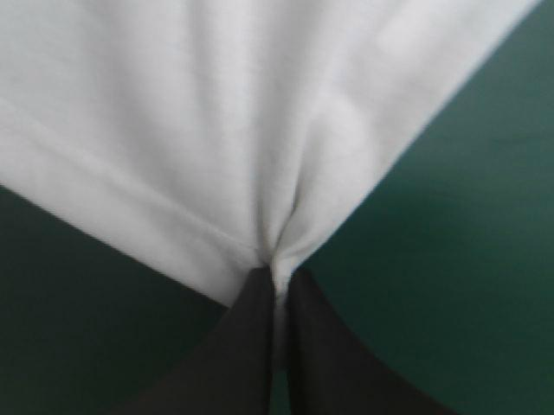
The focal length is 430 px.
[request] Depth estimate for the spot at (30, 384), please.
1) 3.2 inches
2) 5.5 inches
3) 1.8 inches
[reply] 2
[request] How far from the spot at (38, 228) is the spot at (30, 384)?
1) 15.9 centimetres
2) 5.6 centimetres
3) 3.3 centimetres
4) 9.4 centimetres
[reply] 2
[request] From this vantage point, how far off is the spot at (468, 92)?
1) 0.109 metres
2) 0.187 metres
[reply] 1
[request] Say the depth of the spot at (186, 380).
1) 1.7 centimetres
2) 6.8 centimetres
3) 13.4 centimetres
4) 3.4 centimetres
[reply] 2
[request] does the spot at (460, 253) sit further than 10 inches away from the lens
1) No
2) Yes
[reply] 1
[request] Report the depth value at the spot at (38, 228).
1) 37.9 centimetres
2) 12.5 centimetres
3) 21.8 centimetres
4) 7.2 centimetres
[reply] 2
